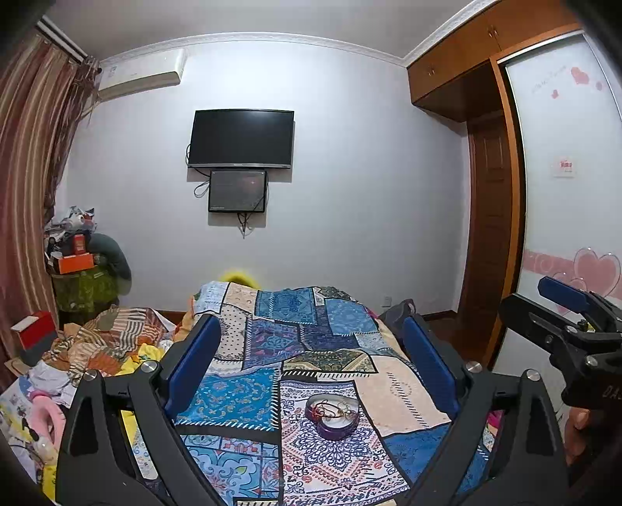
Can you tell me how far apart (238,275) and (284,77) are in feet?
5.165

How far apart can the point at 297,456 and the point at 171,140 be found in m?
1.906

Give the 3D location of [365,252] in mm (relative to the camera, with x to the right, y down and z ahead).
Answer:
(424, 12, 1849)

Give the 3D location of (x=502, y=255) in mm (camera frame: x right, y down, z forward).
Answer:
(1592, 39, 1521)

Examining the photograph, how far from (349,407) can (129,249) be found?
184.9 cm

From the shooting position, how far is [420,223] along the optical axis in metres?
1.920

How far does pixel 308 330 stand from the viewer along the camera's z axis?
88.1cm

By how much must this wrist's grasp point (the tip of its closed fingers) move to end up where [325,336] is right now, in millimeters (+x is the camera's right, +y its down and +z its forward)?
(53, 287, 733)

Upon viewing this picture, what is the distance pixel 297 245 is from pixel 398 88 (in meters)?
1.684

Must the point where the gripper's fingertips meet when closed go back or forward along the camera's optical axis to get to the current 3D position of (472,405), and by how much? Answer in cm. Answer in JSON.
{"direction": "back", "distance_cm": 7.6}

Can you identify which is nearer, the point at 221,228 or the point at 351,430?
the point at 351,430

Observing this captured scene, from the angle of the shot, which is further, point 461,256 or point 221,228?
point 461,256

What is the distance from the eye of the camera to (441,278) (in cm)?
207.1

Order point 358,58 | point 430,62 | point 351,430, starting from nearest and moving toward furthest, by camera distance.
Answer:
point 351,430 < point 430,62 < point 358,58

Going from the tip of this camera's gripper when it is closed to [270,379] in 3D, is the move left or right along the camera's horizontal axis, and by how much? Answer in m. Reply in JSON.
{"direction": "left", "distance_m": 0.094}

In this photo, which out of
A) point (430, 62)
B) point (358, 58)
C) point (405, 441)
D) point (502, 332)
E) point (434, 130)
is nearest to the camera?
point (405, 441)

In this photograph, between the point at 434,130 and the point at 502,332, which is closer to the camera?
the point at 502,332

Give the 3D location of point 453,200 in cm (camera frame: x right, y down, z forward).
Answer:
(135.9, -48.0, 196.7)

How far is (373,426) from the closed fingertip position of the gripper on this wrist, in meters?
0.366

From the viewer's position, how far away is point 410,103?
1743 millimetres

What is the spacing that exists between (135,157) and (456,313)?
3.254 meters

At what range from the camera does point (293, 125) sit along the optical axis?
1.530 metres

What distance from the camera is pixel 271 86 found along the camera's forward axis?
1.504 meters

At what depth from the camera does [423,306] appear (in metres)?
2.081

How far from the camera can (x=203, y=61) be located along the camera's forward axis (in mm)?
1340

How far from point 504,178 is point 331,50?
1845 millimetres

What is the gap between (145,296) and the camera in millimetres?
1525
